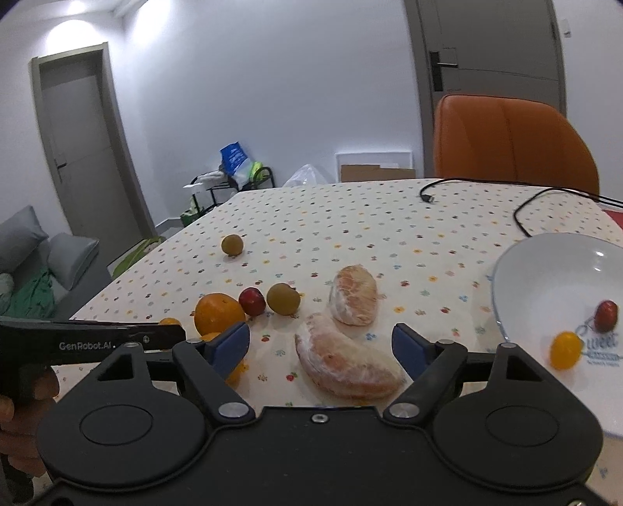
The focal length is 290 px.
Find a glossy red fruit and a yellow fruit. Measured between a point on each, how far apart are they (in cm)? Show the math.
Glossy red fruit: at (252, 301), depth ≈ 23.9 cm
Yellow fruit: at (282, 297), depth ≈ 23.5 cm
Difference across the image ≈ 2.7 cm
Depth difference = 23.9 - 23.5 = 0.4 cm
Total distance = √(difference across the image² + depth difference²) = √(2.7² + 0.4²) = 2.7 cm
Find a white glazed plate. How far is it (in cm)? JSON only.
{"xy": [550, 283], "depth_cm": 19.1}
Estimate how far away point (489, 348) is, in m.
0.17
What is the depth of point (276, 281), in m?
0.29
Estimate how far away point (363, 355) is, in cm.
17.5
